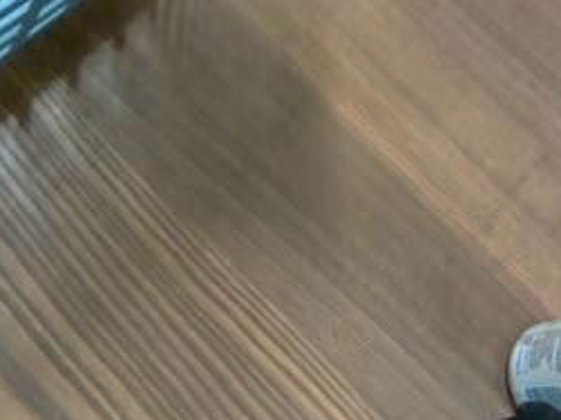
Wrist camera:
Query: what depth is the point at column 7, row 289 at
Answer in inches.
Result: It's roughly 13.3 inches from the lens.
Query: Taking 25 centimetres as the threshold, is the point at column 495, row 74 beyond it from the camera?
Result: yes
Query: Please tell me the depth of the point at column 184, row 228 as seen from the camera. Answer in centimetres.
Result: That's 38.7 centimetres.
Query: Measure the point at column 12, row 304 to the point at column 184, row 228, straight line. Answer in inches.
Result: Just about 3.9 inches.
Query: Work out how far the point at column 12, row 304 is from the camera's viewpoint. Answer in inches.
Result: About 13.3 inches from the camera.
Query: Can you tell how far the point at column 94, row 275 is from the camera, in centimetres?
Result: The camera is 35.9 centimetres from the point at column 94, row 275.
